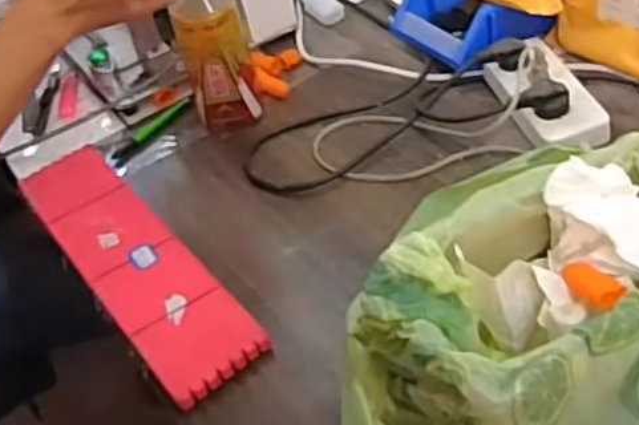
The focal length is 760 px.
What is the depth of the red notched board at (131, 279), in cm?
68.2
